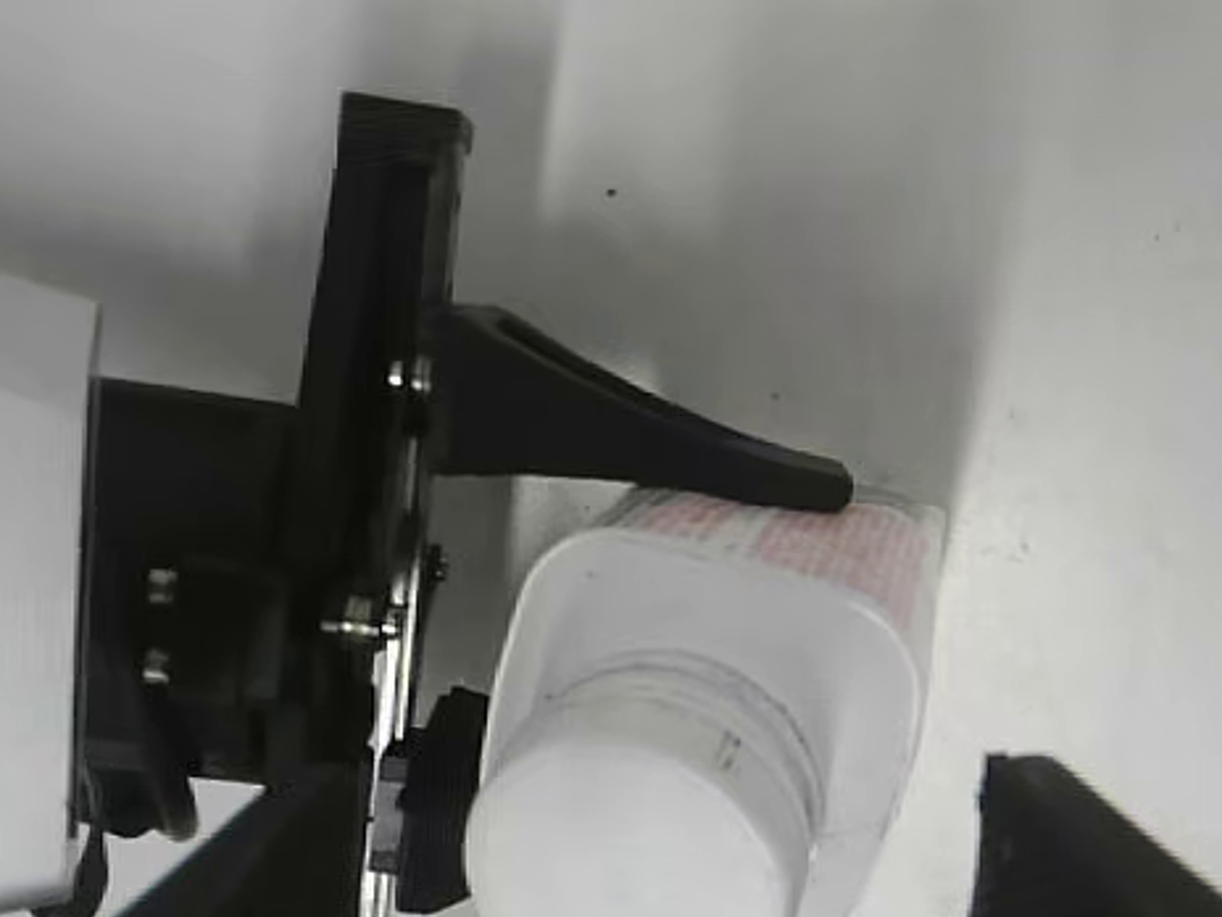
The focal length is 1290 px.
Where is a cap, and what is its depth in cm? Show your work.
Location: (620, 884)
Edge pixels: (467, 841), (809, 841)
Size in pixels = 809 - 467 = 342 px
True size ~ 3.8 cm
Distance = focal length * true size / size in pixels = 1290 * 3.8 / 342 = 14.3 cm
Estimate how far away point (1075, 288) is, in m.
0.231
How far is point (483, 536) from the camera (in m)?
0.277
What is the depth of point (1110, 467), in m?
0.238
